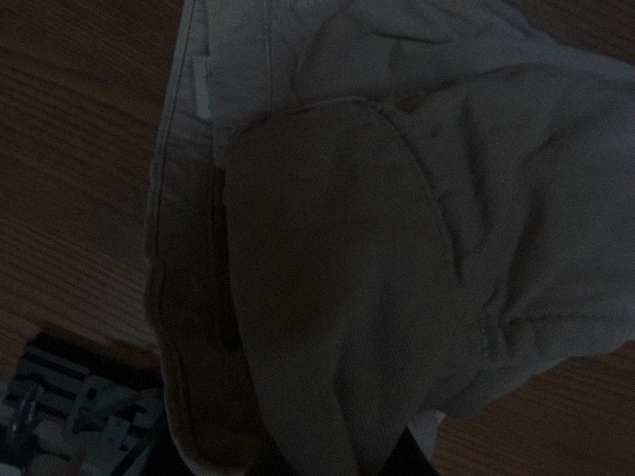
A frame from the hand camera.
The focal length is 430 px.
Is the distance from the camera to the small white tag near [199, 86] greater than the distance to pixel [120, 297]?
no
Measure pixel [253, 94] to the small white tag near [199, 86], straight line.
3.6 centimetres
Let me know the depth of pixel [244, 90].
29.1 centimetres
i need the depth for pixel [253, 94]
29.2 centimetres
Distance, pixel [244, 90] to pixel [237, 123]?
2.2 centimetres
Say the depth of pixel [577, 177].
26.5 centimetres
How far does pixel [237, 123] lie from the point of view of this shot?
29.3 centimetres
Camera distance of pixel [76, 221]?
33.4 centimetres
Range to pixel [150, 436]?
32.6 centimetres
